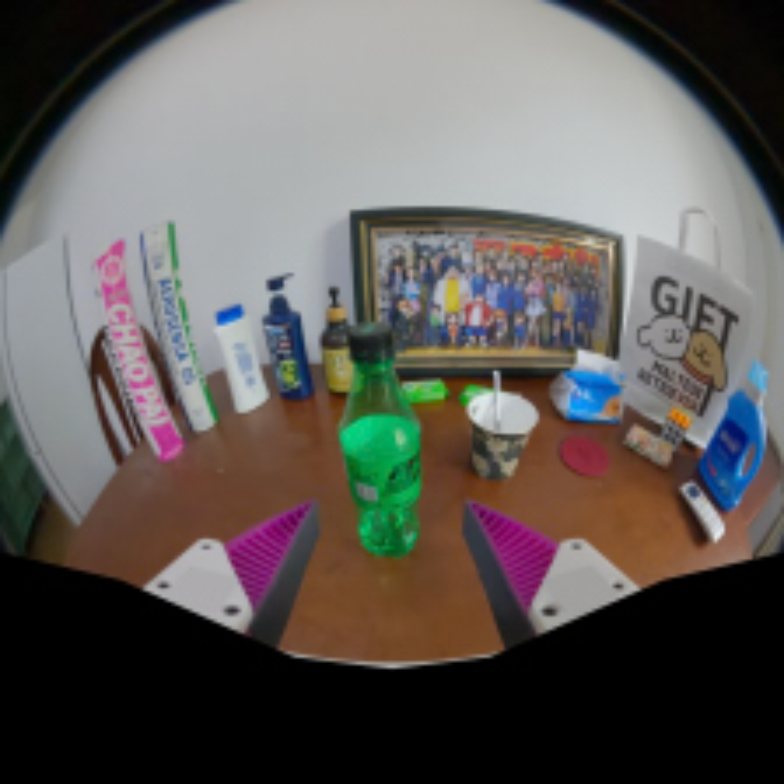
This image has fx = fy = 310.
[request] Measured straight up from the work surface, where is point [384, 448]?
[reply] 0.166 m
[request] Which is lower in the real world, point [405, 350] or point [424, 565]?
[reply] Point [424, 565]
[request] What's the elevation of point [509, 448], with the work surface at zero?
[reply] 0.063 m
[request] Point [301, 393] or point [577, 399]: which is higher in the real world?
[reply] Point [577, 399]
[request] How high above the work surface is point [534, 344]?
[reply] 0.075 m
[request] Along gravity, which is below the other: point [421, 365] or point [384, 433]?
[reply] Point [421, 365]
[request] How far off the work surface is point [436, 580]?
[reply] 0.000 m
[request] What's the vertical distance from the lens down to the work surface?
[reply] 0.312 m
